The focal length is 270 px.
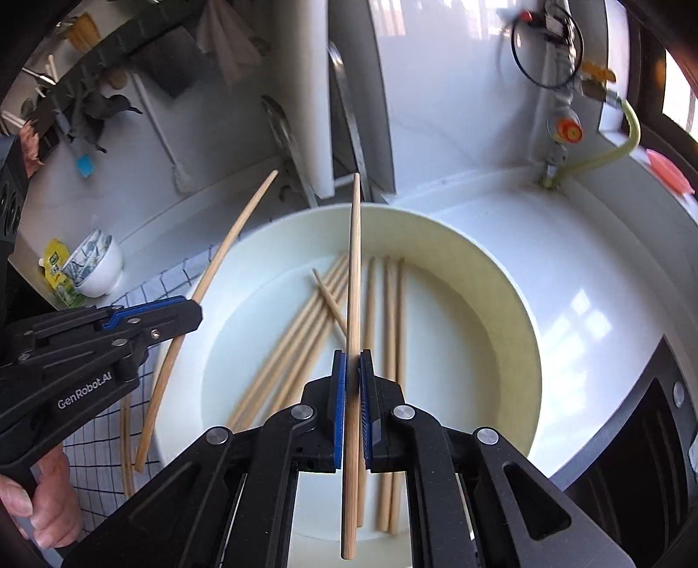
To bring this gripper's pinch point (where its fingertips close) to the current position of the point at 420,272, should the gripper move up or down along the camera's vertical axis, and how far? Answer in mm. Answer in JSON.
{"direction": "up", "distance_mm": 60}

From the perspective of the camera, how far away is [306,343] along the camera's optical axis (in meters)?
0.22

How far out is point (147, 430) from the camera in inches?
4.33

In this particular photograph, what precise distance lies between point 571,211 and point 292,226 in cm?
40.9

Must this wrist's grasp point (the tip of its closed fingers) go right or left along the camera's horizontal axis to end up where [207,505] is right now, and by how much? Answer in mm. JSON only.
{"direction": "left", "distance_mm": 34}

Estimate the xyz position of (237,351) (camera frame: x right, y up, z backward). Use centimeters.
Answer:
(-10.6, -5.1, -23.5)

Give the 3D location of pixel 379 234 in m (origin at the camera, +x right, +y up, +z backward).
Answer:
(0.027, 0.059, -0.247)

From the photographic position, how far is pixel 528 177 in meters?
0.33

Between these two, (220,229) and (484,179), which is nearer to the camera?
(484,179)

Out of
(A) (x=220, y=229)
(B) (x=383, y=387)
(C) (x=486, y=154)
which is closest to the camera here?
(B) (x=383, y=387)

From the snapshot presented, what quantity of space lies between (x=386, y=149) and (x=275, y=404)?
27.3cm

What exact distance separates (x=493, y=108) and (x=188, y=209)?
0.54m

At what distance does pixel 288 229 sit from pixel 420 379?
179 mm

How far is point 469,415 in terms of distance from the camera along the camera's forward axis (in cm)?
17.0

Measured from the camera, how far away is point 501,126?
10.29 inches

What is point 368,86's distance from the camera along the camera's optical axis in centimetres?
20.6

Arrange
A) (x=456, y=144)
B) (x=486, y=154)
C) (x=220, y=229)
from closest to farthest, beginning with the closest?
1. (x=456, y=144)
2. (x=486, y=154)
3. (x=220, y=229)

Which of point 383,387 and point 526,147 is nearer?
point 383,387

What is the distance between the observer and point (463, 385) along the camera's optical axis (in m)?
0.18

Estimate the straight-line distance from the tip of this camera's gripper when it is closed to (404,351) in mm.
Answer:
86

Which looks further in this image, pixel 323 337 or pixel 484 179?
pixel 484 179

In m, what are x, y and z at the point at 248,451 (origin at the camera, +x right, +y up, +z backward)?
(-0.030, -0.045, -0.066)

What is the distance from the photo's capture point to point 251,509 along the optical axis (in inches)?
1.62

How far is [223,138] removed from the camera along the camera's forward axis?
1.241 feet

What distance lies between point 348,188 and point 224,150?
10.62 inches

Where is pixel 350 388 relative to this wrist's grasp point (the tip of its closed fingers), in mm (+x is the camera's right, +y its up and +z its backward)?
(-1, -3, 17)

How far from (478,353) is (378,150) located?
236 mm
